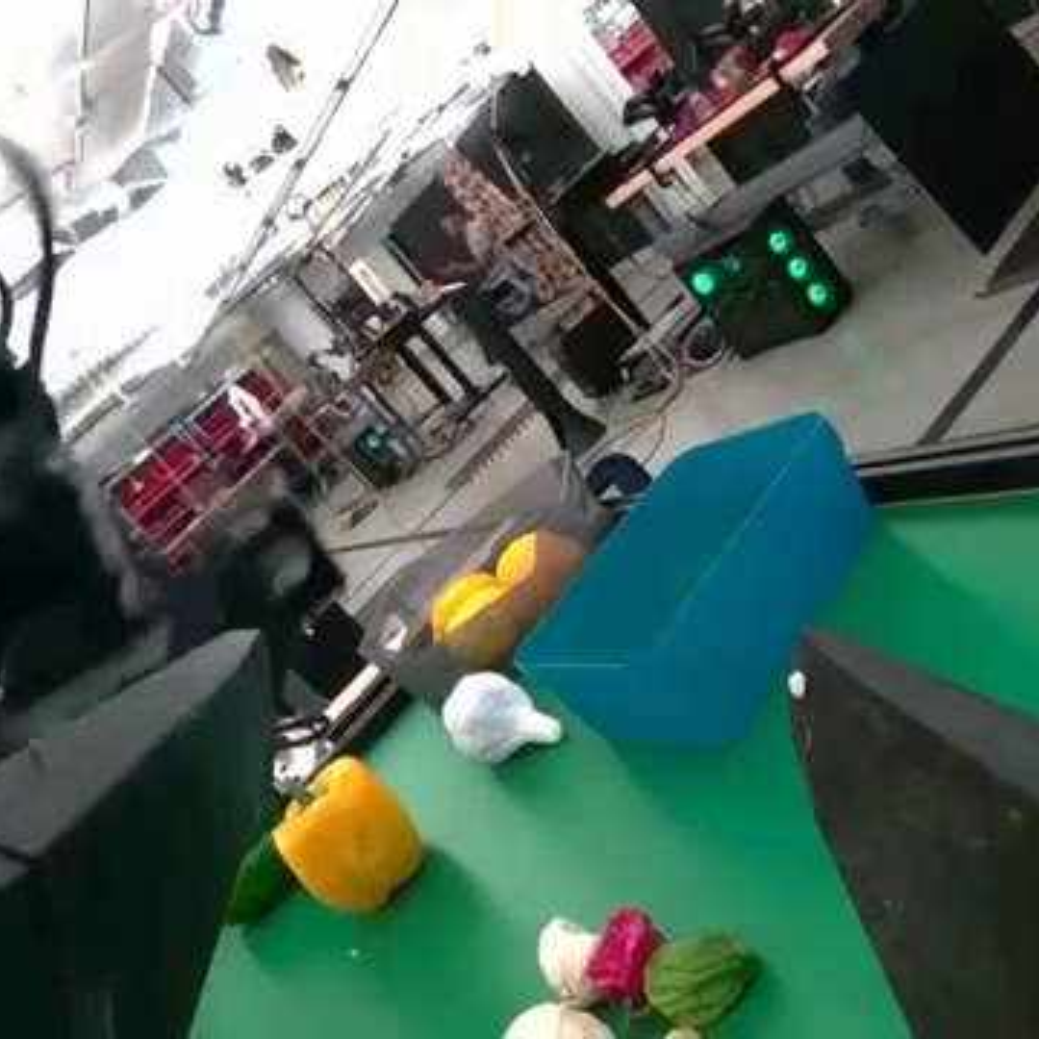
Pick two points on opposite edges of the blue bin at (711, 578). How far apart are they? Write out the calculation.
Physical span ≈ 19.6 cm
Edges: (598, 731), (833, 431)
Span in the image = √((833 - 598)² + (731 - 431)²) = 381 px
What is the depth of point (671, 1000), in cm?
32.2
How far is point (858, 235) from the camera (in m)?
3.788
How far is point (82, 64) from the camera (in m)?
3.874
